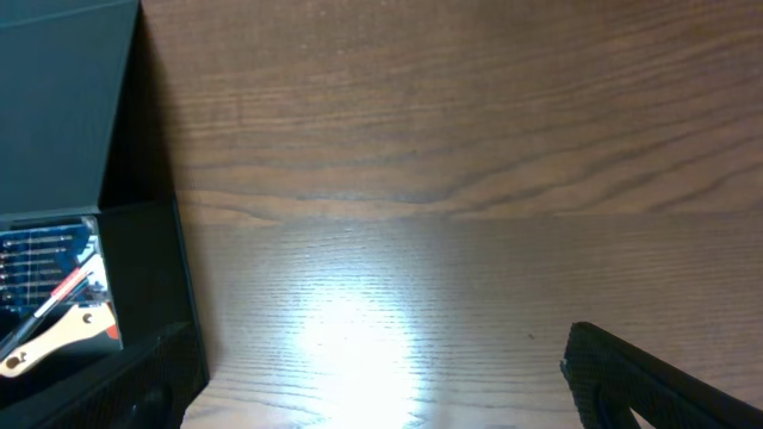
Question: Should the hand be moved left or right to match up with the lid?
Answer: left

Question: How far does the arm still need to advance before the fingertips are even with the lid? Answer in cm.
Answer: 27.0

